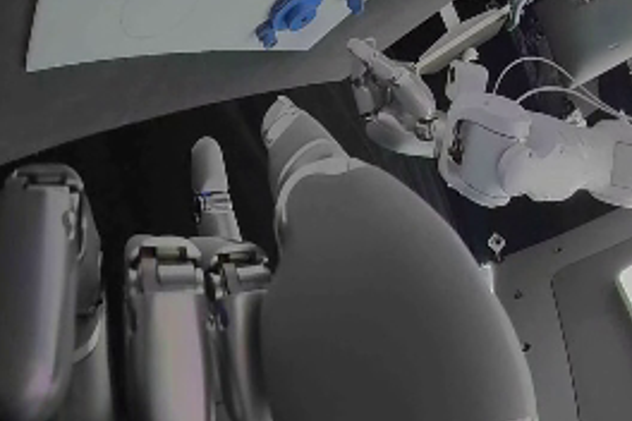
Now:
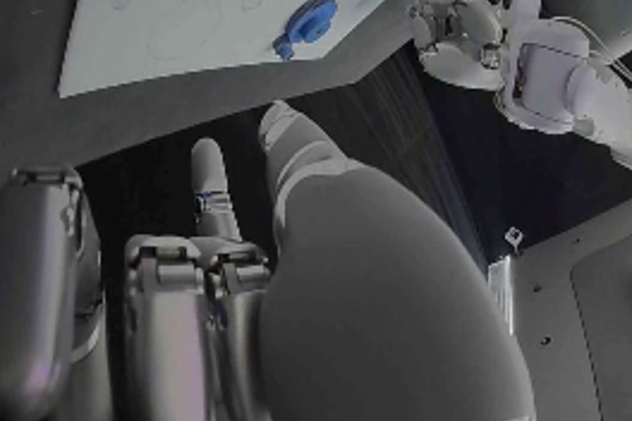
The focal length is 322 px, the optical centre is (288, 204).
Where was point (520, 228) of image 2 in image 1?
[503, 235]
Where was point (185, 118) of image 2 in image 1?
[162, 103]
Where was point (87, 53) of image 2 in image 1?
[56, 25]
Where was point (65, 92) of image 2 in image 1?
[33, 66]
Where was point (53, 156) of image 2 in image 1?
[23, 136]
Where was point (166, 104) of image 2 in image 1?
[142, 86]
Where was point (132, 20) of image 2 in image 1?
out of view
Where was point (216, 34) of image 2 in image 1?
[194, 14]
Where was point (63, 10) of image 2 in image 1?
out of view
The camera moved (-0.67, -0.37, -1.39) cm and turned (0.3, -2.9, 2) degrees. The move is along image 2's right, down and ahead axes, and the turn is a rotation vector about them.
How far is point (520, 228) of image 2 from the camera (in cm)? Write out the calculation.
Same point in image 1: (503, 235)
Lens distortion: too large to triangulate
Estimated depth ≈ 224.5 cm
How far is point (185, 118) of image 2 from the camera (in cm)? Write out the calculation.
Same point in image 1: (162, 103)
Lens distortion: too large to triangulate
Estimated depth ≈ 38.8 cm
